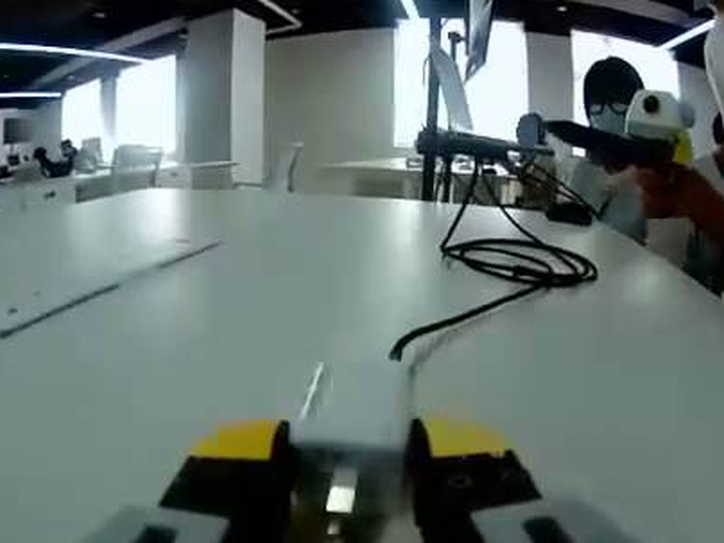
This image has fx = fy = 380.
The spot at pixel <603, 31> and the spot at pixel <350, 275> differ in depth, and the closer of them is the spot at pixel <350, 275>.
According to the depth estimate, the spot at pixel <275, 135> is 5.16 m from the camera.
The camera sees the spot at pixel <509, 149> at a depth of 0.76 m.
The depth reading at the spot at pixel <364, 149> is 4.87 m.
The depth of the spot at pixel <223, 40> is 3.56 m.
